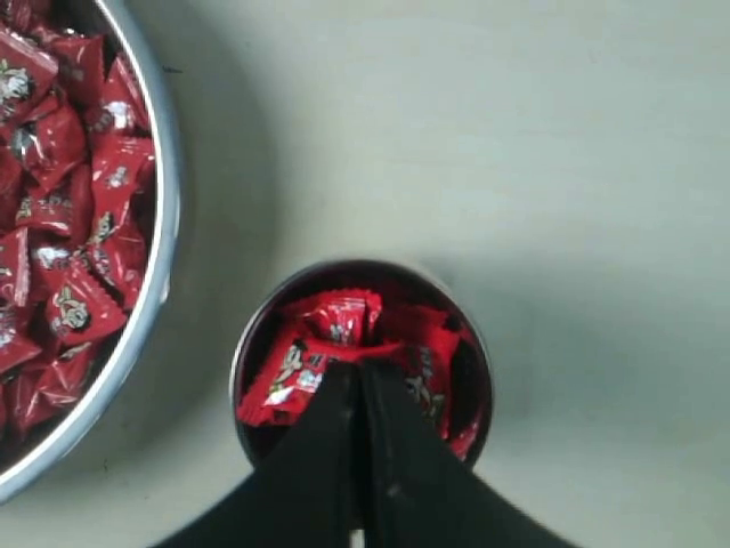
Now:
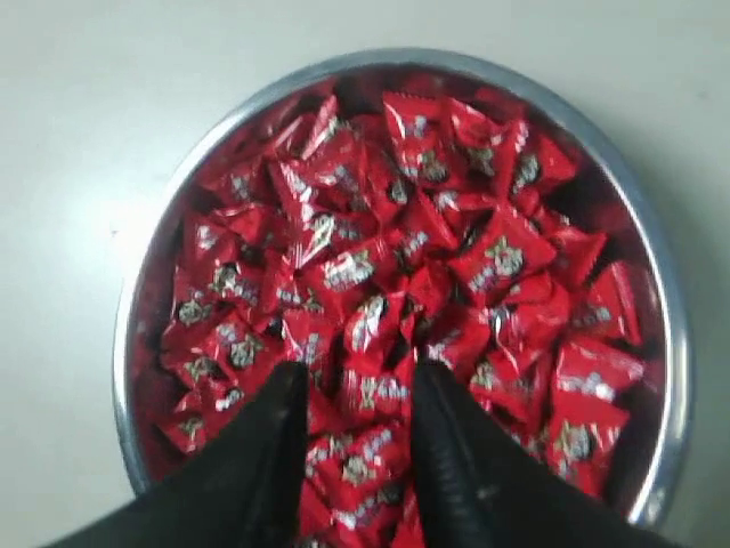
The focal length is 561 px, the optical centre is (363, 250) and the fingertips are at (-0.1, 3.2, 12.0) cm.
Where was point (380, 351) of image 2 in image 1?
out of view
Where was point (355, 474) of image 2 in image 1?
out of view
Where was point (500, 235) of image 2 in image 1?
[1, 59]
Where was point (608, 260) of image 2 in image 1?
[112, 57]
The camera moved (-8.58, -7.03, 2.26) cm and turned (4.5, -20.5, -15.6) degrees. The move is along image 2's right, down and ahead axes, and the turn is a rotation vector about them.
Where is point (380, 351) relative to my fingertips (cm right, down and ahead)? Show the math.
In image 1: out of view, so can't triangulate
Depth by eye ≈ 23.9 cm
Right of the camera = (x − centre x) × depth ÷ focal length = (380 − 363) × 23.9 ÷ 561 = 0.7 cm
Down from the camera = (y − centre y) × depth ÷ focal length = (351 − 250) × 23.9 ÷ 561 = 4.3 cm
From the fingertips = (right, down, depth) − fingertips = (0.7, 4.3, 23.9) − (-0.1, 3.2, 12.0) = (0.8, 1.1, 11.9) cm
Is that point where the fingertips would close? no
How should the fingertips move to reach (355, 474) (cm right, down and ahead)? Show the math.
In image 1: out of view, so can't triangulate
Depth by eye ≈ 22.5 cm
Right of the camera = (x − centre x) × depth ÷ focal length = (355 − 363) × 22.5 ÷ 561 = -0.3 cm
Down from the camera = (y − centre y) × depth ÷ focal length = (474 − 250) × 22.5 ÷ 561 = 9.0 cm
From the fingertips = (right, down, depth) − fingertips = (-0.3, 9.0, 22.5) − (-0.1, 3.2, 12.0) = (-0.2, 5.8, 10.5) cm
Is that point where the fingertips would close? no
